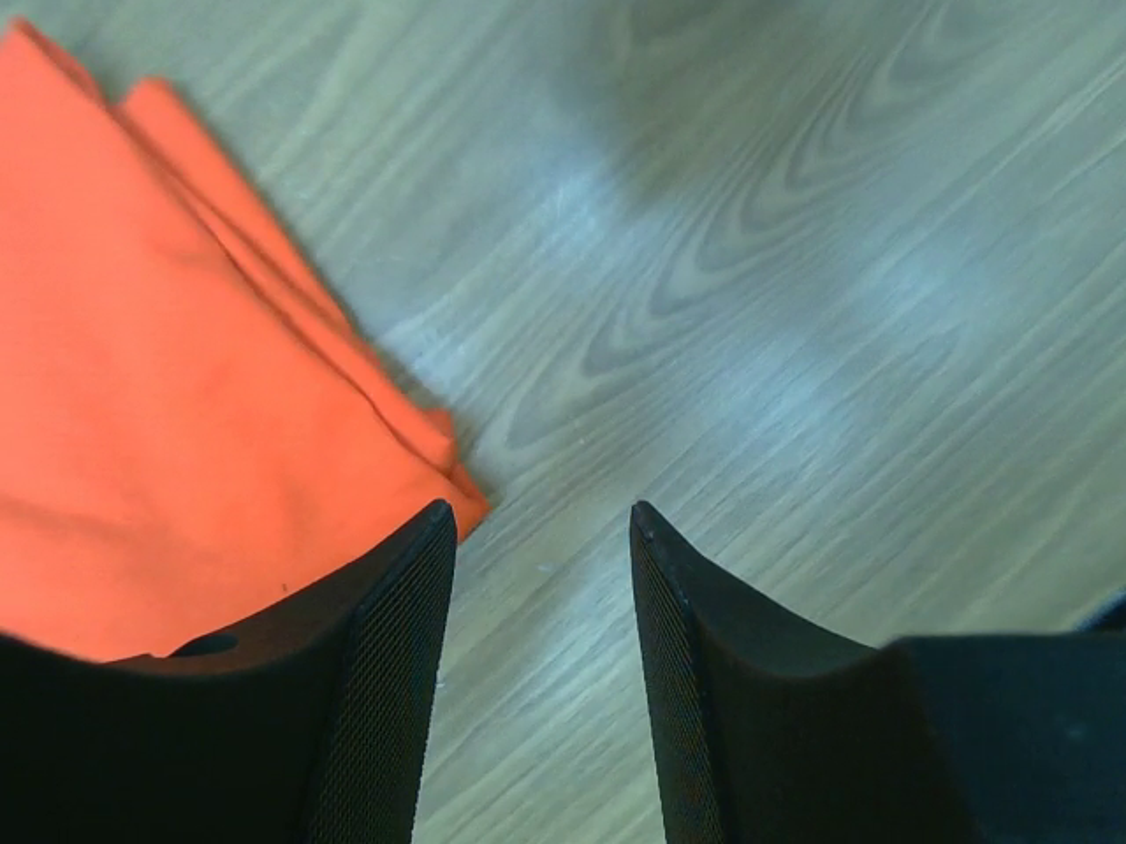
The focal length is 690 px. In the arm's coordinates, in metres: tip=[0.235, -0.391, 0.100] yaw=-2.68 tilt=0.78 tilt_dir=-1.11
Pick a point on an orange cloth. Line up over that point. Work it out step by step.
Orange cloth: pixel (213, 447)
Where the gripper would land: (548, 460)
Error right in the image ≈ -0.100 m
Error up in the image ≈ 0.008 m
Image right, in the arm's axes = (cos(yaw), sin(yaw)) = (cos(-2.68), sin(-2.68)) = (-0.895, -0.445)
Image up, in the arm's axes = (-sin(yaw), cos(yaw)) = (0.445, -0.895)
Move = error right × image right + error up × image up = -0.100 × (-0.895, -0.445) + 0.008 × (0.445, -0.895) = (0.093, 0.037) m
Target = tip + move = (0.235, -0.391) + (0.093, 0.037) = (0.328, -0.354) m
Distance to move = √(0.093² + 0.037²) = 0.100 m
Lined up before the move (within 0.02 m)? 0.100 ≥ 0.02, so no
